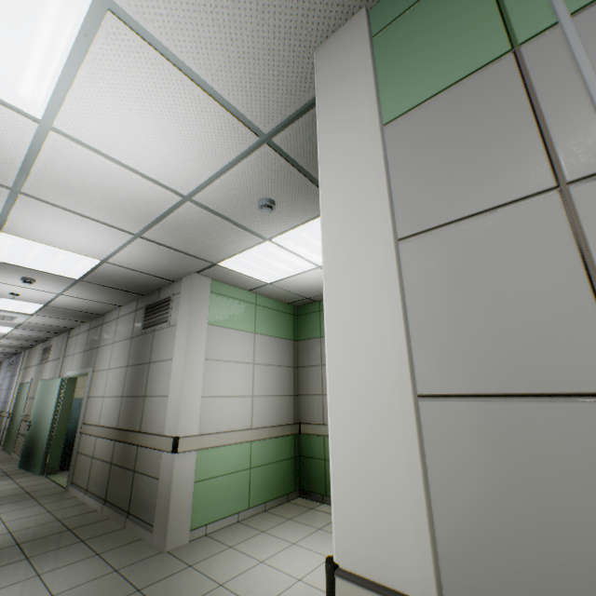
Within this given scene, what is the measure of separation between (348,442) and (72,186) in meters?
2.92

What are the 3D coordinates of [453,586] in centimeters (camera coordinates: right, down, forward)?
(37, 68, 71)

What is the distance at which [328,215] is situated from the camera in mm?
1200

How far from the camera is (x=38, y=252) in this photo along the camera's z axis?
362cm

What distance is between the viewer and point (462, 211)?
0.89 m

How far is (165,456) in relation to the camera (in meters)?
3.65

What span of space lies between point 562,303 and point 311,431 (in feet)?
16.1

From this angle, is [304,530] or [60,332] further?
[60,332]

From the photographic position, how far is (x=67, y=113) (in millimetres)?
1844

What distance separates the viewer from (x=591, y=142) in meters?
0.73

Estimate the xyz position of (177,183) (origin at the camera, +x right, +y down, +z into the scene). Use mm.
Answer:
(-1000, -946, 2471)

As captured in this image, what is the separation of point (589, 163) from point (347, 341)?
2.54ft

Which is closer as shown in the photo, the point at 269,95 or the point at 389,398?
the point at 389,398

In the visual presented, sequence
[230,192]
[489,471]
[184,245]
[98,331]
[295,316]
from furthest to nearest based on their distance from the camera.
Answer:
[98,331] → [295,316] → [184,245] → [230,192] → [489,471]

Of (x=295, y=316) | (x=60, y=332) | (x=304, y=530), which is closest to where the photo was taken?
(x=304, y=530)

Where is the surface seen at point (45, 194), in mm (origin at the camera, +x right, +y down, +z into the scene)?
(-2186, -898, 2576)

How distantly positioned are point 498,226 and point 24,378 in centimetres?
1400

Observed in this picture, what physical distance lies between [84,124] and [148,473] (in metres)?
3.94

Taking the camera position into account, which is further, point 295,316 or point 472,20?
point 295,316

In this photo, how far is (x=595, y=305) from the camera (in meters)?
0.66

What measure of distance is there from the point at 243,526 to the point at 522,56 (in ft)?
16.2

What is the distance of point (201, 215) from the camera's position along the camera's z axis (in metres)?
2.91

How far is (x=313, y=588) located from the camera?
2.62 metres
